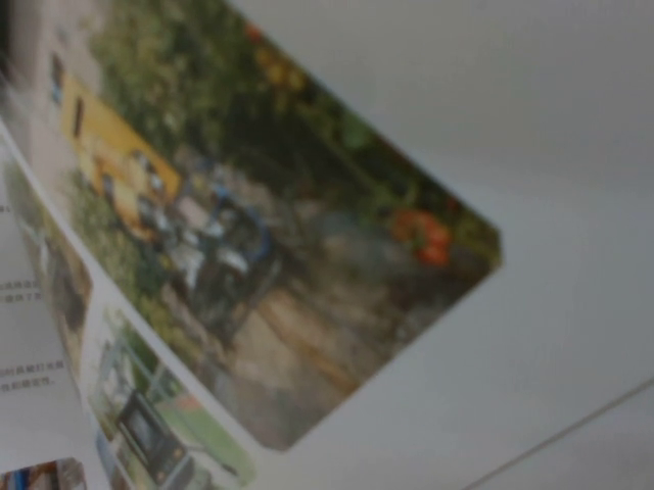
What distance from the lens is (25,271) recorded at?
0.213 metres
